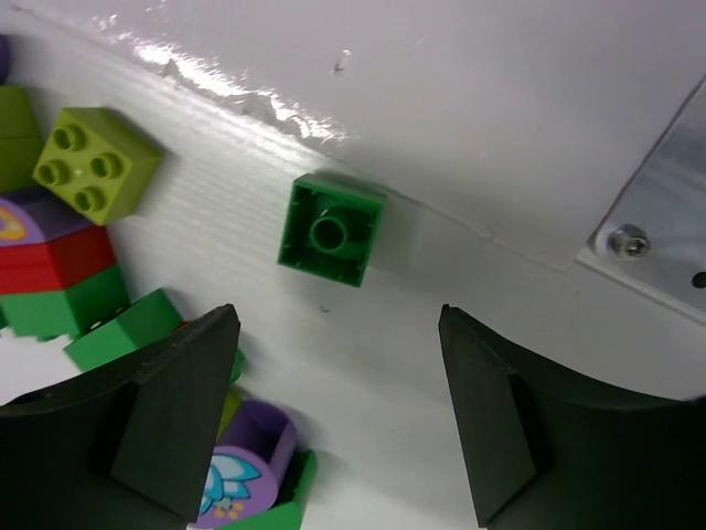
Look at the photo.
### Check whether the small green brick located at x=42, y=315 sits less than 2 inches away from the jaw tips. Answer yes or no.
No

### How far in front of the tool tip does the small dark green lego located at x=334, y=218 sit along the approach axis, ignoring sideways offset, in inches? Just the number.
1.1

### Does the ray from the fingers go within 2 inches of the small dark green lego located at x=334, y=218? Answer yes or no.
Yes

